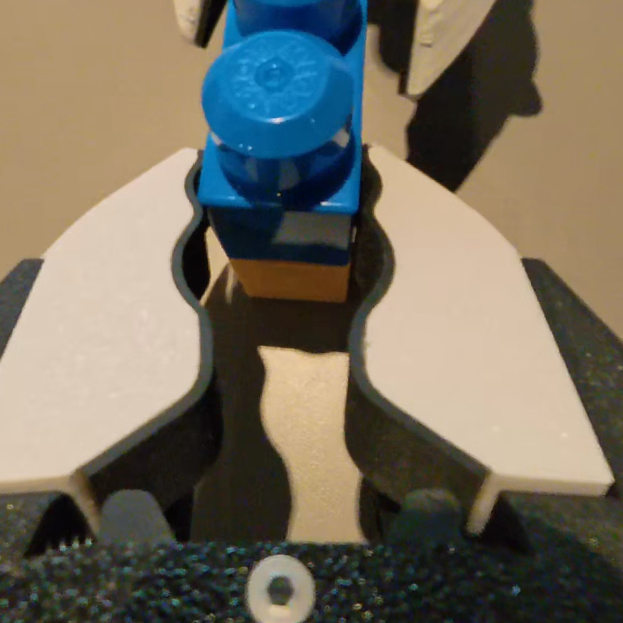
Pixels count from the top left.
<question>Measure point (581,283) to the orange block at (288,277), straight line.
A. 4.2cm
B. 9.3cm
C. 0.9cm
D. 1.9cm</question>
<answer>B</answer>
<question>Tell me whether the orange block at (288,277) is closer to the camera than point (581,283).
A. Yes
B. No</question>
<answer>A</answer>
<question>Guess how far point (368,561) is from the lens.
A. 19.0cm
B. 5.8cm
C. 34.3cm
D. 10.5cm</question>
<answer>B</answer>
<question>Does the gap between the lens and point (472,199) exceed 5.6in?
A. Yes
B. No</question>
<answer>A</answer>
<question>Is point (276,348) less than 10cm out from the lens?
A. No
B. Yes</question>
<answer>A</answer>
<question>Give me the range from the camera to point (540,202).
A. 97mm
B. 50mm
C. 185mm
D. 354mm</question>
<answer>C</answer>
